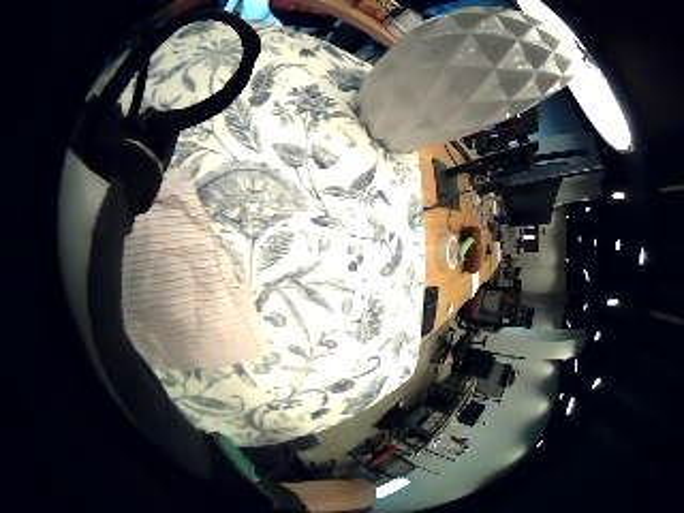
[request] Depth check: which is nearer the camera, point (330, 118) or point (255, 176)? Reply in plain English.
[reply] Point (255, 176), by the look of it.
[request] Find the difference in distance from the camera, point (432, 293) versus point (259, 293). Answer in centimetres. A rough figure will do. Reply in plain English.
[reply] Just about 23 cm.
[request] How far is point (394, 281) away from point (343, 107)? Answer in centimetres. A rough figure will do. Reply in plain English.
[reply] Close to 31 cm.
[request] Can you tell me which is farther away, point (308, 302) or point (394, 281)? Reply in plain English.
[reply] Looks like point (394, 281).
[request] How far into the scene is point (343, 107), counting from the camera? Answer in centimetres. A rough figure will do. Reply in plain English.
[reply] 24 cm from the camera.
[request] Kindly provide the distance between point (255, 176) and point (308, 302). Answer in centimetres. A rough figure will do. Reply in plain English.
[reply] Around 16 cm, point to point.
